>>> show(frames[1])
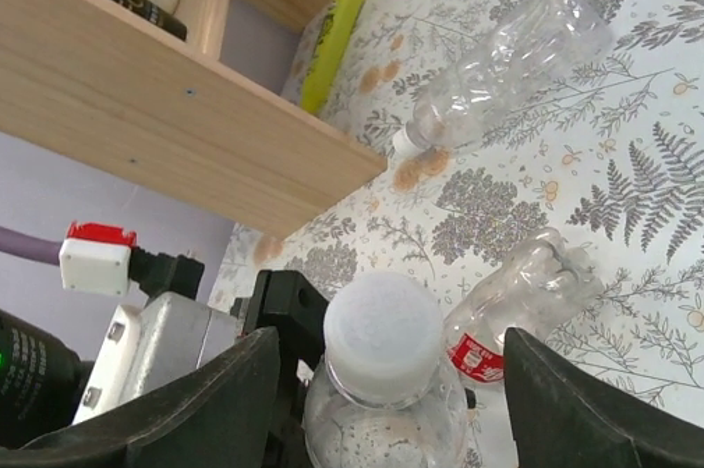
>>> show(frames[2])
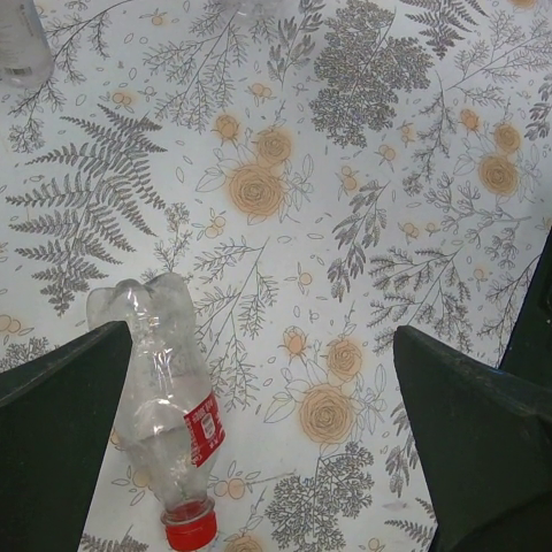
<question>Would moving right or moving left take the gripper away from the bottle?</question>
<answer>Right</answer>
